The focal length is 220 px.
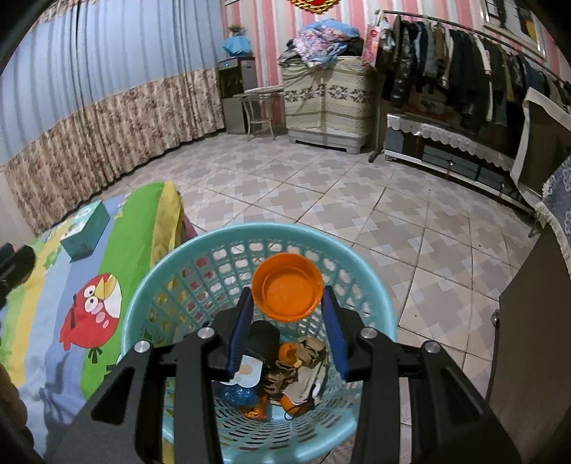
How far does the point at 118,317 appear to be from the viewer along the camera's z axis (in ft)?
0.59

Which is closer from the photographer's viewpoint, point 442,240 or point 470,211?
point 442,240

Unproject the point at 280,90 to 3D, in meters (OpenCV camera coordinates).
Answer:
(-0.062, -1.517, 1.962)

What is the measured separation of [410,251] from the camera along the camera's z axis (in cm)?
86.8

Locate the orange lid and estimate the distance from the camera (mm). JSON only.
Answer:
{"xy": [287, 287], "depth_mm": 121}

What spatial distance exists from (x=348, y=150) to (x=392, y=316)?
1.85 m

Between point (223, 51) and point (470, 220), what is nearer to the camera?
point (470, 220)

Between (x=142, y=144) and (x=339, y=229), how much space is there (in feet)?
7.70

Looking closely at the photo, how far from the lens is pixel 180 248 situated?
0.751ft

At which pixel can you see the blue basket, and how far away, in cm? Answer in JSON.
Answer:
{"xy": [371, 303], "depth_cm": 18.4}

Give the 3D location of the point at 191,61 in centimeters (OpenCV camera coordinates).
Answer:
(-115.4, -211.6, 187.3)

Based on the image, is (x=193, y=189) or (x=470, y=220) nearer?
(x=470, y=220)

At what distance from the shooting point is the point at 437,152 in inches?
52.53

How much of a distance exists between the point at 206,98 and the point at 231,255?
285.5cm

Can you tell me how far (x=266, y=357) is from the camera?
0.956 ft

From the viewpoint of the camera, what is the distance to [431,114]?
142.2 cm

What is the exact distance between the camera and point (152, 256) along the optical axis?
0.27 metres

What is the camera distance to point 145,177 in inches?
70.43

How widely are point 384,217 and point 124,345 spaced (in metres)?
1.16
